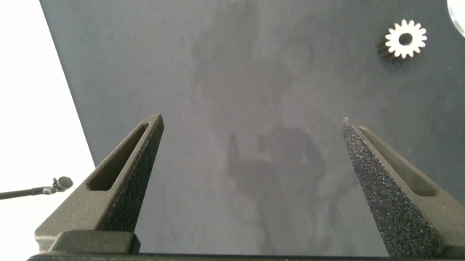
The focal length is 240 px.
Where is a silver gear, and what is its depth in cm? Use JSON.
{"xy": [409, 31], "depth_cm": 26.8}
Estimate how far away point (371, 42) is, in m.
0.299
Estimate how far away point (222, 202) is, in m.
0.346
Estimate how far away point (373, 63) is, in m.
0.300
